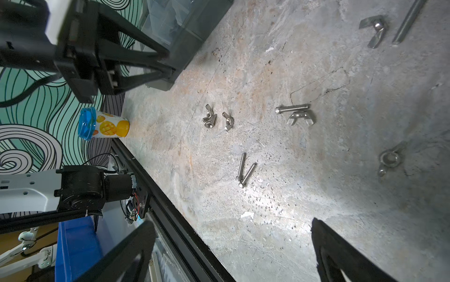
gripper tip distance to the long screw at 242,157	5.0 in
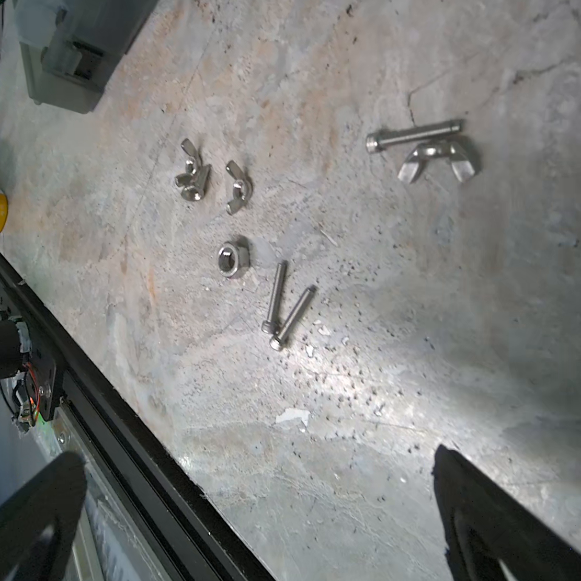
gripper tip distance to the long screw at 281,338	3.7 in
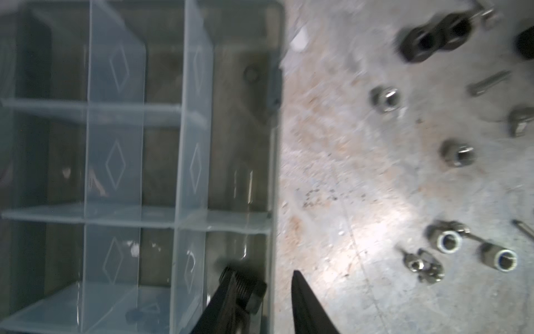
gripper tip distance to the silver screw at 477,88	9.0 in
